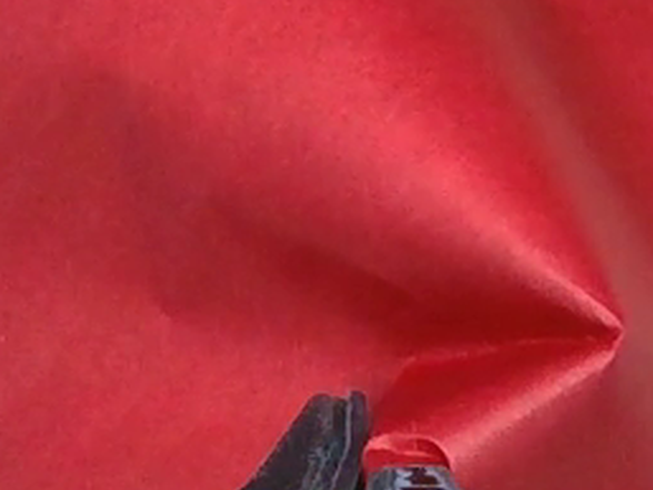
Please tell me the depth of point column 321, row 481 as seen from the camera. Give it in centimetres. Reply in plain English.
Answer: Close to 10.8 centimetres.
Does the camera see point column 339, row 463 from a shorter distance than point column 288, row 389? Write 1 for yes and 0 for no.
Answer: 1
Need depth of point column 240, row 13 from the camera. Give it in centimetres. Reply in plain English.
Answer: Its depth is about 25.3 centimetres.
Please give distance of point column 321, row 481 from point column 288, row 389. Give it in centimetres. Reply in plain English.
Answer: Roughly 11.4 centimetres in a straight line.
